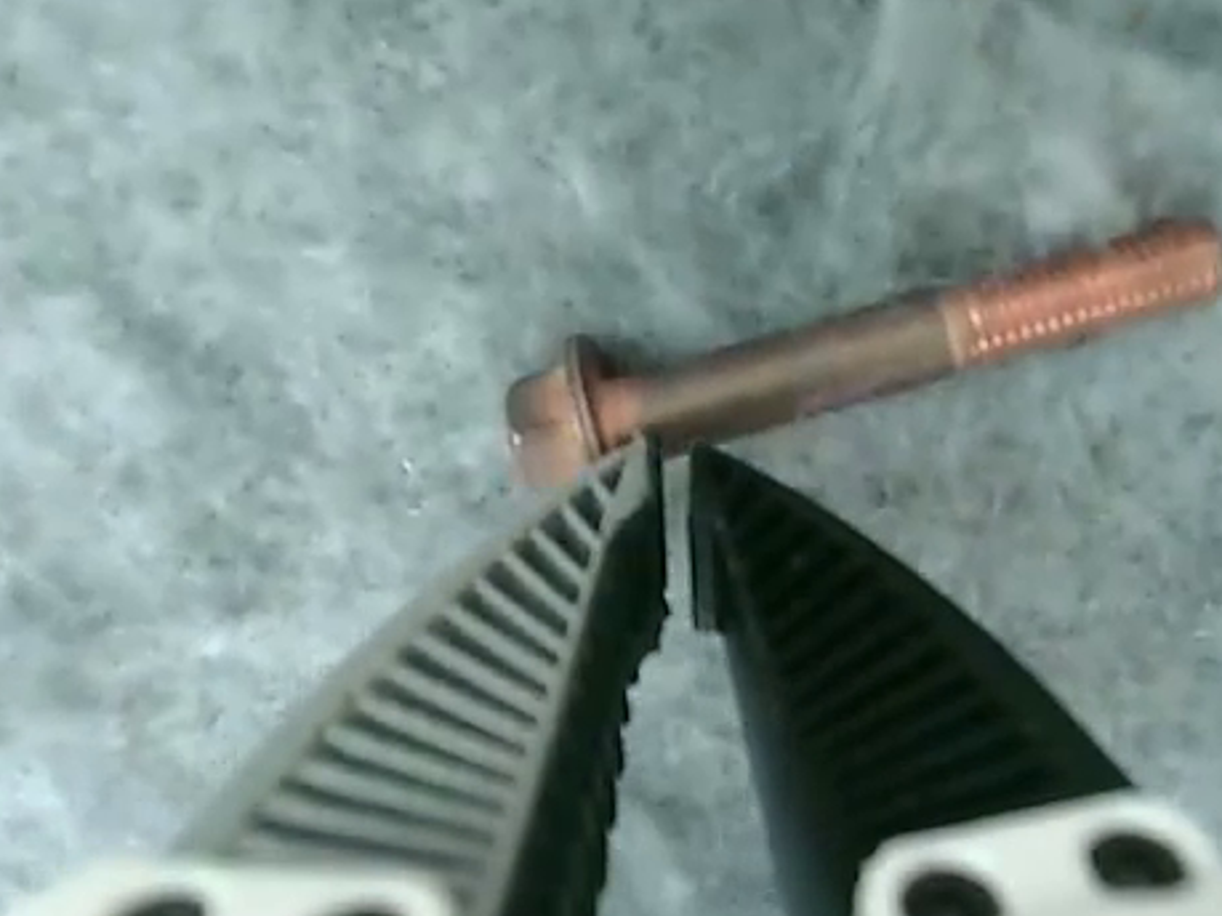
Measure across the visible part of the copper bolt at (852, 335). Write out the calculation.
Physical span: about 8.1 cm
Edge pixels: (509, 428), (1221, 236)
Apparent span = sqrt((1221 - 509)^2 + (428 - 236)^2) = 737 px
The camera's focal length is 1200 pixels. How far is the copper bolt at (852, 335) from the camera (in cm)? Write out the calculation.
Depth = focal length * physical span / apparent span = 1200 * 8.1 / 737 = 13.2 cm
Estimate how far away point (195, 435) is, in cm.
14.3
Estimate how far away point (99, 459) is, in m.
0.144
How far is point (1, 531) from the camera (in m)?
0.149
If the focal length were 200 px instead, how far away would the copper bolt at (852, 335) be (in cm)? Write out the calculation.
Depth = focal length * physical span / apparent span = 200 * 8.1 / 737 = 2.2 cm
